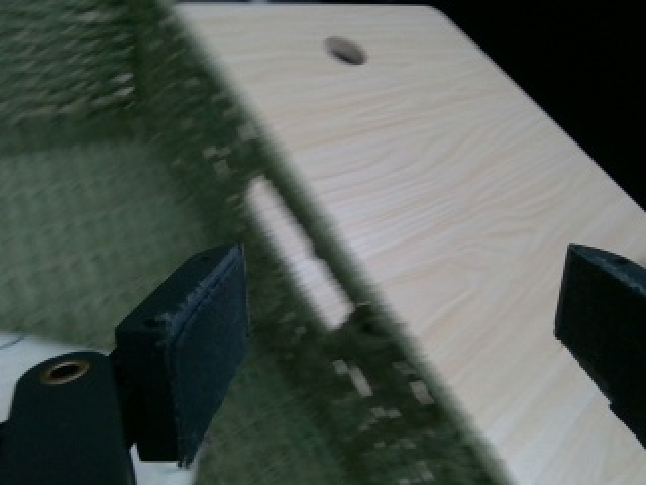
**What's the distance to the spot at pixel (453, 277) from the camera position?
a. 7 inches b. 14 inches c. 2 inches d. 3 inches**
b. 14 inches

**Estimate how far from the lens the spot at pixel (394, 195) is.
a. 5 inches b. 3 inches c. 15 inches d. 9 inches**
c. 15 inches

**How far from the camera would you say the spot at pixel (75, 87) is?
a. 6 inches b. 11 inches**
b. 11 inches

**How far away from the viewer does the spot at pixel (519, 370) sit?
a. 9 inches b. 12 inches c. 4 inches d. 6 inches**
b. 12 inches

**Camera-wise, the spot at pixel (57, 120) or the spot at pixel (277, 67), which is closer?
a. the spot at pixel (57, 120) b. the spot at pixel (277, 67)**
a. the spot at pixel (57, 120)

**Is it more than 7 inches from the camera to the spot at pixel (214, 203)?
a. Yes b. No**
a. Yes

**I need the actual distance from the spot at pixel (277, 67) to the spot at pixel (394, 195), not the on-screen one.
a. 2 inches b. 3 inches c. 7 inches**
c. 7 inches

